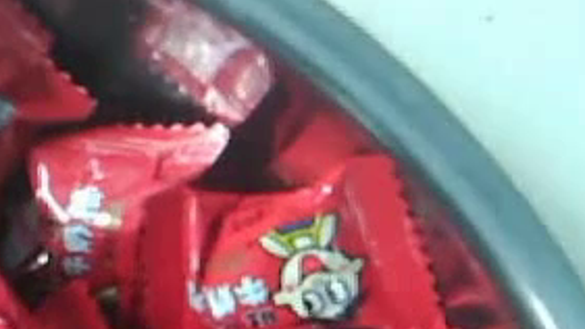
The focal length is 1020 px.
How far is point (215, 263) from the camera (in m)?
0.141
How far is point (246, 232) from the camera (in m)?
0.139
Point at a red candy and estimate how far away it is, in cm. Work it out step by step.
Location: (246, 269)
Edges: (143, 267), (417, 240)
Span in the image = sqrt((417 - 143)**2 + (267 - 240)**2) = 275 px
Actual span ~ 3.8 cm
Distance from the camera = focal length * actual span / span in the image = 1020 * 3.8 / 275 = 14.1 cm
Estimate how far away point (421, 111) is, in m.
0.122
